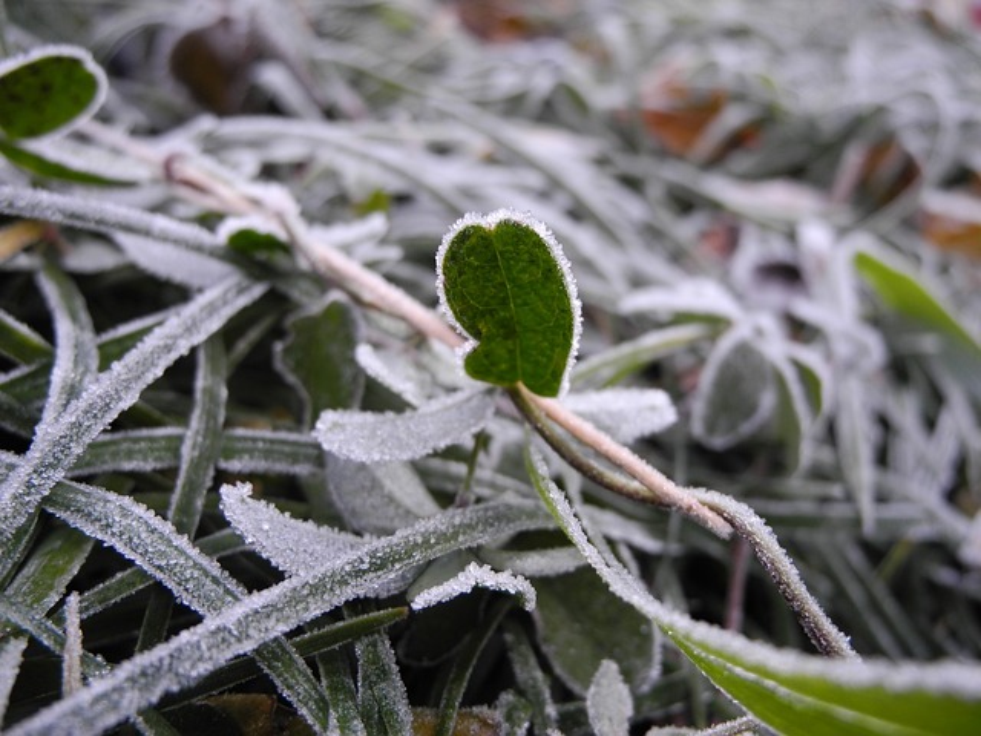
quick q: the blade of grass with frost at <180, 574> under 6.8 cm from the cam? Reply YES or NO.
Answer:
NO.
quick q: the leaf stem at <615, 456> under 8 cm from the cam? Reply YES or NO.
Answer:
NO.
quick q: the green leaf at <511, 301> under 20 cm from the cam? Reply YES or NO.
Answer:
YES.
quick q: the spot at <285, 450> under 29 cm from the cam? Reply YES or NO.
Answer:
YES.
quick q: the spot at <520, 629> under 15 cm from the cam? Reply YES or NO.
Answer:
YES.
